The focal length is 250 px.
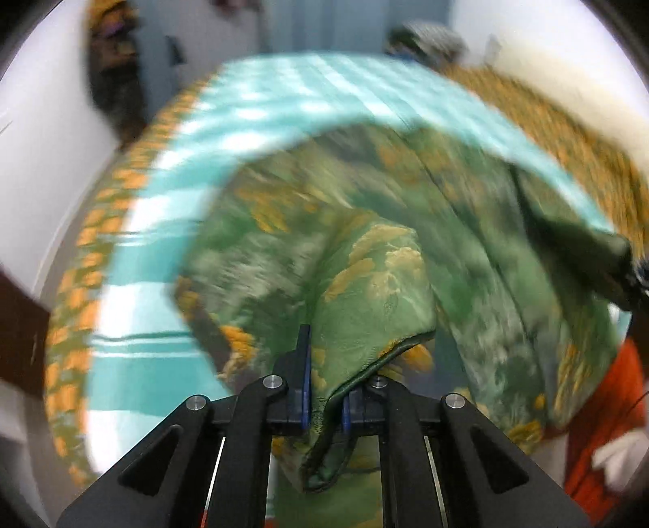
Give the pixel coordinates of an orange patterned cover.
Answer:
(568, 134)

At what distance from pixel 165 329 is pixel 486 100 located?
4.906 feet

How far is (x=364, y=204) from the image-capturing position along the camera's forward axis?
0.32 meters

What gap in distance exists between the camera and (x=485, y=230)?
0.30m

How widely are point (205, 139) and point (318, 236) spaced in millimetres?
424

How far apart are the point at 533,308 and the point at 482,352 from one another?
111 mm

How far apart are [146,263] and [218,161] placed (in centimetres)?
24.7

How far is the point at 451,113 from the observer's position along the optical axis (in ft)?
2.19

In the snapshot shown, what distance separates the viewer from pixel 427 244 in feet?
0.93

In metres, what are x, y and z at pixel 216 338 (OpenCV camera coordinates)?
(-0.112, 0.071, 0.241)

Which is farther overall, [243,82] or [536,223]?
[243,82]

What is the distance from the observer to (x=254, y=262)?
0.940ft

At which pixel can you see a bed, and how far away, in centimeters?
(134, 228), 32.9 centimeters

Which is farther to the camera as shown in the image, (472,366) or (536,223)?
(536,223)

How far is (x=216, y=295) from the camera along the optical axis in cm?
26.8

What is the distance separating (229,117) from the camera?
552 millimetres

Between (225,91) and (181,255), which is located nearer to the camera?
(181,255)

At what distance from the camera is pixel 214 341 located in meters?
0.24

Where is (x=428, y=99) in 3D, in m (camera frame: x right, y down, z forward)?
(0.399, -0.650, 0.728)
